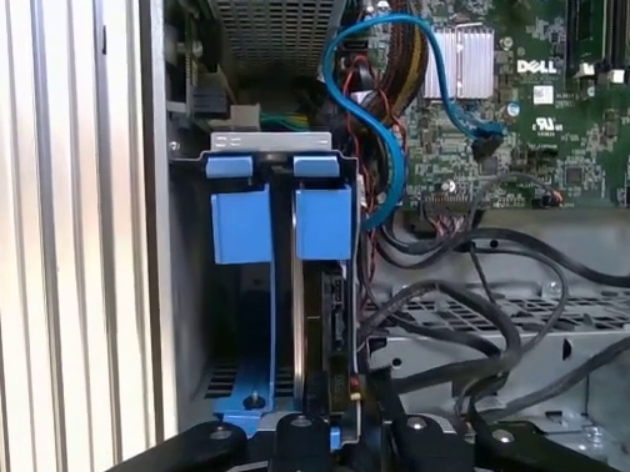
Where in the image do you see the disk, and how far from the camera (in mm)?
(325, 321), 193 mm

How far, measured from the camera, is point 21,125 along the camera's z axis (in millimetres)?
319

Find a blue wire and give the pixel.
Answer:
[441, 70]

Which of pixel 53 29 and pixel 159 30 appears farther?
pixel 53 29

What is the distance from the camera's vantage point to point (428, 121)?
32.0 cm

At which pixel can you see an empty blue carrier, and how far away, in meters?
(241, 227), 0.183 meters

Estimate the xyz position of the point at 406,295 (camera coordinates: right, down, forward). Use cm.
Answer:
(5.9, 3.8, 32.2)

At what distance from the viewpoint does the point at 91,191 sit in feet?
1.07

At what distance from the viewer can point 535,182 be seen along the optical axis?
0.33m

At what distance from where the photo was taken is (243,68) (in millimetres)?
277

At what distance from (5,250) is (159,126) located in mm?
223

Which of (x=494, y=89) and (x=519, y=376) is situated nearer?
(x=519, y=376)

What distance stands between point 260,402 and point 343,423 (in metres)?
0.04

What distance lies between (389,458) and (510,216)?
27.0 cm

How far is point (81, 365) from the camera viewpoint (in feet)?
1.09

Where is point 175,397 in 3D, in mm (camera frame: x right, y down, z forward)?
(-50, 58, 176)

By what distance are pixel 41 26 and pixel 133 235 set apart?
5.79 inches

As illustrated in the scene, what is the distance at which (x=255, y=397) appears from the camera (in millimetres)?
221

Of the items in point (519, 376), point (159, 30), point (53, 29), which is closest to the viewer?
point (159, 30)

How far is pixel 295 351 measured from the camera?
0.20m
